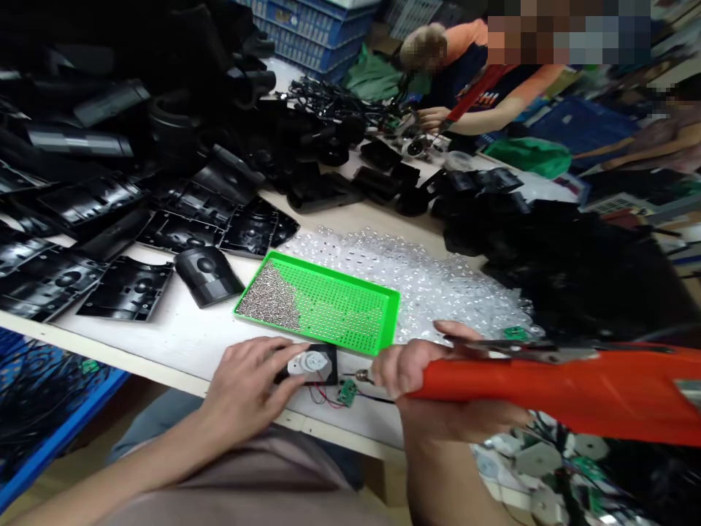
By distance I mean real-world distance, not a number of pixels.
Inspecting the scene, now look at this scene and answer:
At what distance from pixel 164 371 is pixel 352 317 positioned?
28.0 centimetres

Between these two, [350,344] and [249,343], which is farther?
[350,344]

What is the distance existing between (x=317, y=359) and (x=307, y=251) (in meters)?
0.236

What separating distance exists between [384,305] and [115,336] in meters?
0.407

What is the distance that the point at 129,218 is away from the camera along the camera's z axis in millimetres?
274

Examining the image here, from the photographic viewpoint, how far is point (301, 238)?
0.433 metres

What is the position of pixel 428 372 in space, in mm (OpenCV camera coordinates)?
(54, 104, 180)

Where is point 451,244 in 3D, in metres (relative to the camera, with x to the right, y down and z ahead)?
(0.250, -0.064, 0.663)

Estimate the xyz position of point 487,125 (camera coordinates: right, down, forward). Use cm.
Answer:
(42.4, -58.3, 86.2)

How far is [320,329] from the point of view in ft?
1.167

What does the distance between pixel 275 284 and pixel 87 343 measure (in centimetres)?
25.3

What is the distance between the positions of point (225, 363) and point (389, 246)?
1.334 ft

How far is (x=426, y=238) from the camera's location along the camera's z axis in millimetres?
614

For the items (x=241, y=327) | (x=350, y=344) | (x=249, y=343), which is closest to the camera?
(x=249, y=343)

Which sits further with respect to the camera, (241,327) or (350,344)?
(350,344)

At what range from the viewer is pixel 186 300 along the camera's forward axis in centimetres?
30.2

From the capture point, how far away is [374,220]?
0.571m

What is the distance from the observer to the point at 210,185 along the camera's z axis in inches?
13.85

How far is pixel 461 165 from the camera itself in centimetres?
86.2

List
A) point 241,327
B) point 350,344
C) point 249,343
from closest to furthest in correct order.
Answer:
point 249,343, point 241,327, point 350,344

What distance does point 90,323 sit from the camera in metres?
0.228

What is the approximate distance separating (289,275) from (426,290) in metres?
0.250
